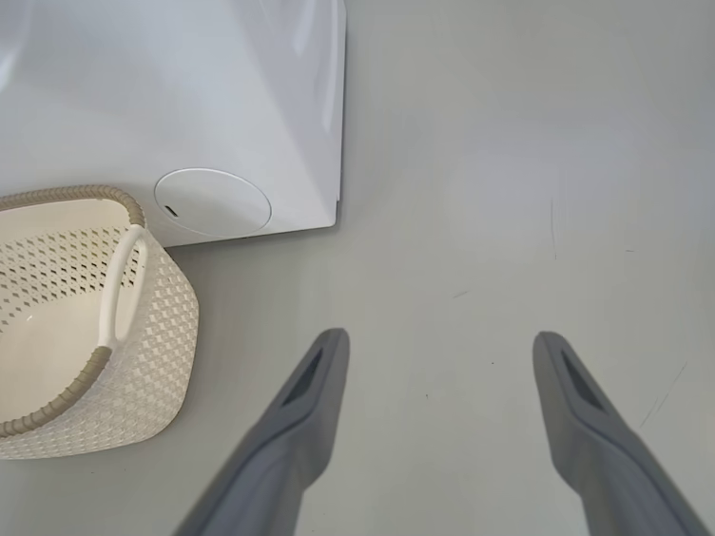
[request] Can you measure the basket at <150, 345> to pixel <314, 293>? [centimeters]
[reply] 16 centimetres
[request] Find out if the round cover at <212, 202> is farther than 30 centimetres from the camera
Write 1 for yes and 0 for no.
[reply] 1
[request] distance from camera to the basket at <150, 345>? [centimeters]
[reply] 41 centimetres
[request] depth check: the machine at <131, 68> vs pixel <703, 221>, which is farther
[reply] pixel <703, 221>
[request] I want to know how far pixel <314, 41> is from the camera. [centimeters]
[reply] 49 centimetres
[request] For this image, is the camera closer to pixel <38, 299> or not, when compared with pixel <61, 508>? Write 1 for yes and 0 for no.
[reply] 0
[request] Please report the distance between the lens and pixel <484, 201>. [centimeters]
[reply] 50 centimetres
